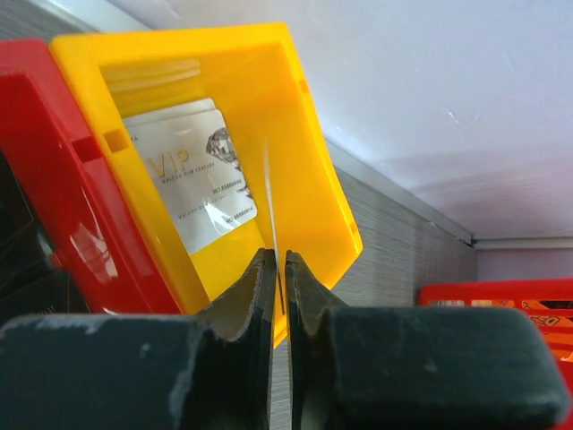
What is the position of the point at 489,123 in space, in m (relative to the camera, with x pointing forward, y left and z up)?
(0.284, -0.165, 0.077)

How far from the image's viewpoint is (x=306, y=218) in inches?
8.91

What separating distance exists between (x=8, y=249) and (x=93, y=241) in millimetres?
55

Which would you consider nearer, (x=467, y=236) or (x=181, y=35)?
(x=181, y=35)

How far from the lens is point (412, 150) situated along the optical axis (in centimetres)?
35.1

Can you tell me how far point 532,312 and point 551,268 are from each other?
311 mm

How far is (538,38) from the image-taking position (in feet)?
0.635

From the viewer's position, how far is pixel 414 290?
442 mm

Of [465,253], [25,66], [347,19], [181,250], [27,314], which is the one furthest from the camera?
[465,253]

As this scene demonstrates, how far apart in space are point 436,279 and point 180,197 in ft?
1.349

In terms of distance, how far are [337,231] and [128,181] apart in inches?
5.10

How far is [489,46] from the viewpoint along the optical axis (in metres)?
0.203

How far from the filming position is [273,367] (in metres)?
0.264

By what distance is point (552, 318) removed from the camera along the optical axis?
0.328 metres

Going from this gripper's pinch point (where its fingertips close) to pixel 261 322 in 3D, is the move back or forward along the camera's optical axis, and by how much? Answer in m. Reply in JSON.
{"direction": "back", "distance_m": 0.067}

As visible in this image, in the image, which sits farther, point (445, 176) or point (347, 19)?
point (445, 176)

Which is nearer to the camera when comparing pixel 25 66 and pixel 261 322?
pixel 261 322

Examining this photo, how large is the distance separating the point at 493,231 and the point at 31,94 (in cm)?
66.2

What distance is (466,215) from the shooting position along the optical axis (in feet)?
1.750

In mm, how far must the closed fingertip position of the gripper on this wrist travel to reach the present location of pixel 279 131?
92

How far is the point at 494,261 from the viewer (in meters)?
0.639

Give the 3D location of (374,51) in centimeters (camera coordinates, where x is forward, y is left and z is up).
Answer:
(21.8, -5.4, 10.3)

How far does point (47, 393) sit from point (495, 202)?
0.533 m

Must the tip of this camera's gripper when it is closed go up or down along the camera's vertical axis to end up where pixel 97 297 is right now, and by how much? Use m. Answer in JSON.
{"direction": "down", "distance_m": 0.019}

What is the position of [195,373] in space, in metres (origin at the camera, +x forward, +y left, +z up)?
(0.036, 0.009, -0.016)

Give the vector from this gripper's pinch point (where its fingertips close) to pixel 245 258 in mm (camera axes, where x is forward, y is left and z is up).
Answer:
(102, 26, -11)

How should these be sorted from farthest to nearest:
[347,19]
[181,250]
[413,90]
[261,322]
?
[413,90], [347,19], [181,250], [261,322]
